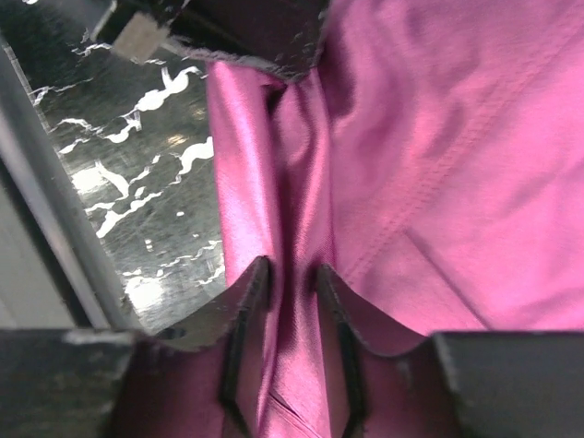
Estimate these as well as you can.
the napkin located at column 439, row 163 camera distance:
15.2 cm.
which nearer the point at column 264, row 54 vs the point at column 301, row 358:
The point at column 264, row 54.
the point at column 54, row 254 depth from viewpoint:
21.2 cm.
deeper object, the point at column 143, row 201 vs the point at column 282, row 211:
The point at column 143, row 201.
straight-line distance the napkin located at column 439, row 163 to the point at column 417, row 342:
10.3 cm.
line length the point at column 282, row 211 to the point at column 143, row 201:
8.1 cm.
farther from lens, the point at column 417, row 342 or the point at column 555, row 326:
The point at column 555, row 326.
